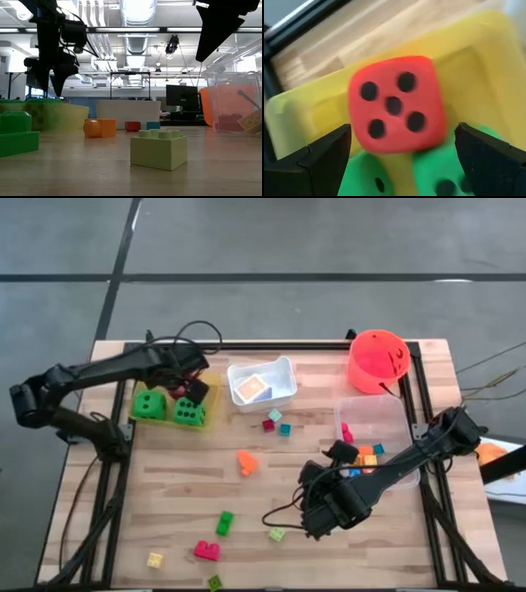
**Question:** closer one? the pink-red die at <395, 103> / the yellow tray at <482, 71>
**Answer:** pink-red die

**Question:** closer one? the surface at <408, 8> / the surface at <432, 111>
**Answer:** surface at <432, 111>

**Question:** closer one? the surface at <364, 35> / the surface at <338, 186>
**Answer:** surface at <338, 186>

